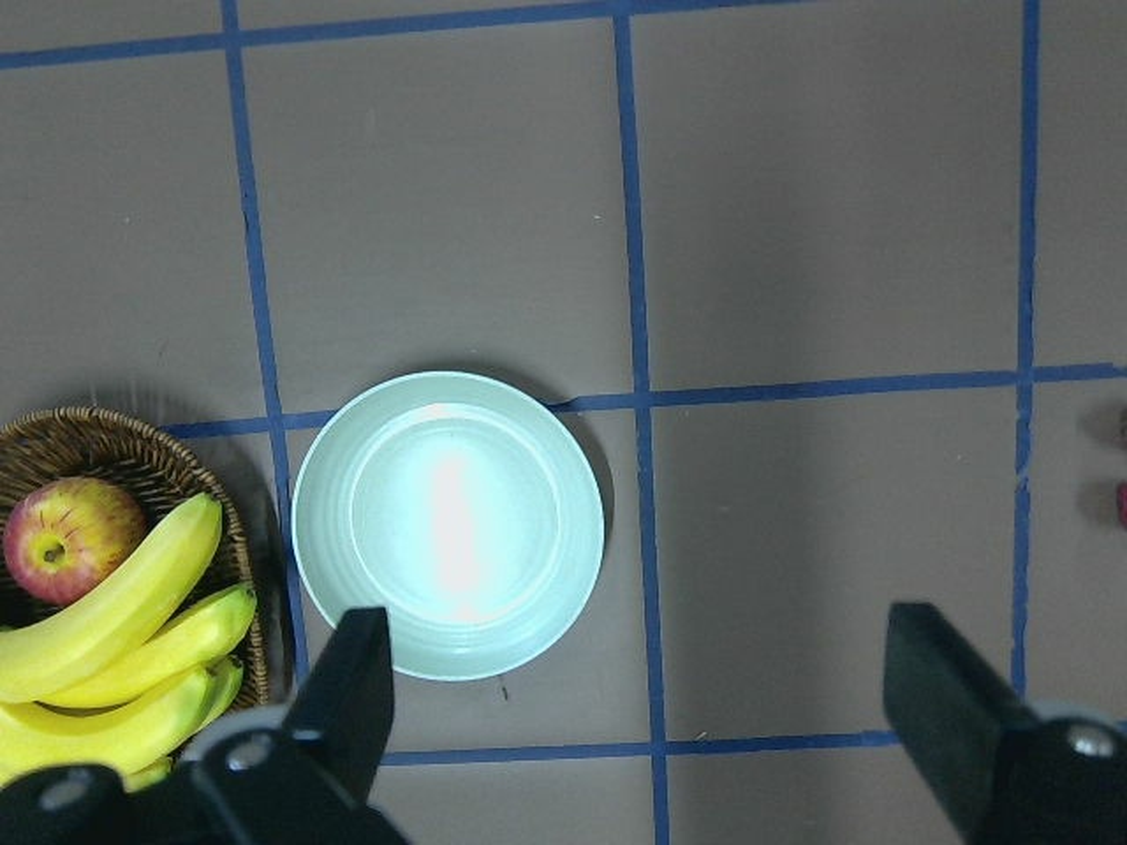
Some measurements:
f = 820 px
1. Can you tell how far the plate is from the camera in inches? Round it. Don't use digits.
twenty-one inches
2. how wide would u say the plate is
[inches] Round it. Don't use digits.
eight inches
